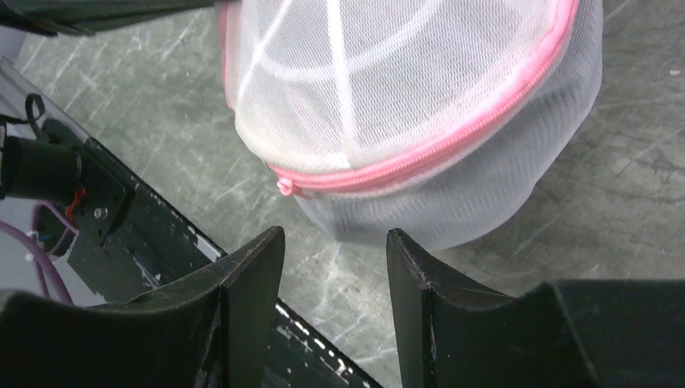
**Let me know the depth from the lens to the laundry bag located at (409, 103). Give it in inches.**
The laundry bag located at (409, 103) sits 4.3 in from the camera.

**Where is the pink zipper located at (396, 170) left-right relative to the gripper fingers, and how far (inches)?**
The lateral offset of the pink zipper located at (396, 170) from the gripper fingertips is 0.8 in to the right.

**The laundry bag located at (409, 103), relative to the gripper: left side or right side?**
Relative to the end effector, the laundry bag located at (409, 103) falls on the right.

